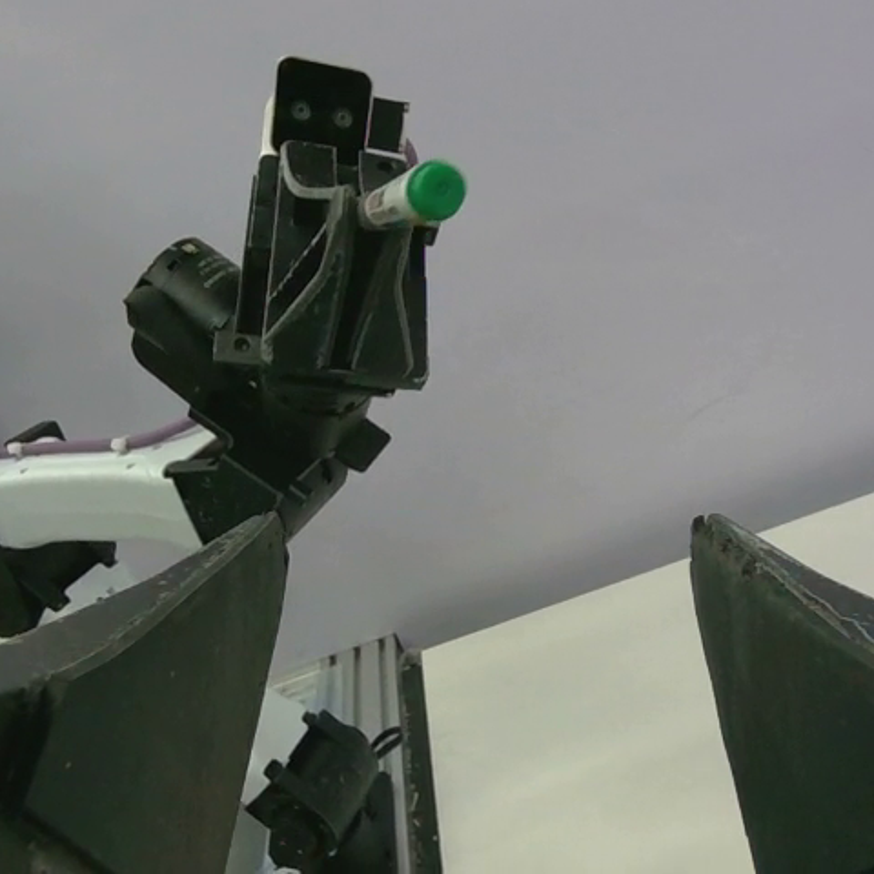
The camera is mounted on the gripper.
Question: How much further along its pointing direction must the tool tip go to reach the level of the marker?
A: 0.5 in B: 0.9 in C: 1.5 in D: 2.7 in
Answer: C

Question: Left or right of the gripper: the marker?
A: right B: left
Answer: B

